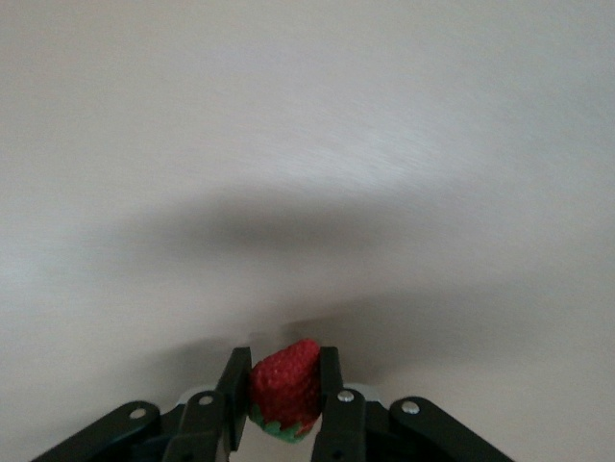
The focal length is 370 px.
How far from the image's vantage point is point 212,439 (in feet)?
0.300

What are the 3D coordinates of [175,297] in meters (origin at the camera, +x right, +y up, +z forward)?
(-0.065, -0.032, 0.180)

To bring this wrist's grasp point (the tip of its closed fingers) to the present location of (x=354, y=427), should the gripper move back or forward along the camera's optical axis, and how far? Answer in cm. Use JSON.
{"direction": "back", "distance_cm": 6.5}

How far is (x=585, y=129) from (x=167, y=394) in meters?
0.233

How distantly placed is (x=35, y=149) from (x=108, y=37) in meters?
0.065

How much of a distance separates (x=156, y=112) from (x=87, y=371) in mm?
133

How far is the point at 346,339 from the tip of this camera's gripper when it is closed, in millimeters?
33

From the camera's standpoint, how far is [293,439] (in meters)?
0.138

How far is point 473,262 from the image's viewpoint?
17.1 centimetres

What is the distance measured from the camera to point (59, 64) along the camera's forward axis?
0.175m

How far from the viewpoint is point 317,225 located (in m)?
0.174

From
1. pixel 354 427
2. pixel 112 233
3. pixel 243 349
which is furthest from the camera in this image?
pixel 112 233

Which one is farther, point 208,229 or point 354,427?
point 208,229

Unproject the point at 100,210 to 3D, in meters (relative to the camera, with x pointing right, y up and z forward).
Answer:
(-0.101, 0.011, 0.179)

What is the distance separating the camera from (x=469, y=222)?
0.170 m

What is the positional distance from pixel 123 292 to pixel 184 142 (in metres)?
0.079

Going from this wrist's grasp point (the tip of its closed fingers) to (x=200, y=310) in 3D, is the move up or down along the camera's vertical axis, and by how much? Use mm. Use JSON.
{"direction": "up", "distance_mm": 22}

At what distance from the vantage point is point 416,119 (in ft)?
0.551

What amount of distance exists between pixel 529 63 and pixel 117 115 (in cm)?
19.0

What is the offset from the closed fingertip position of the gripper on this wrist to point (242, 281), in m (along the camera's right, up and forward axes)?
(-0.021, 0.036, 0.014)

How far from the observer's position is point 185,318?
0.181 meters

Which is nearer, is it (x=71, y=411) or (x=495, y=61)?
(x=495, y=61)

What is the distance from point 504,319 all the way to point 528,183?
0.063 meters

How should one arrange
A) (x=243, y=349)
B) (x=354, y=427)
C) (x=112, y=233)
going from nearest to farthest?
(x=354, y=427)
(x=243, y=349)
(x=112, y=233)

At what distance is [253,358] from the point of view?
7.20 inches

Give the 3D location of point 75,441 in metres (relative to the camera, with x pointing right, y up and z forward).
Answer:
(-0.062, -0.055, 0.098)

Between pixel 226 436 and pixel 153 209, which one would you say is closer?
pixel 226 436
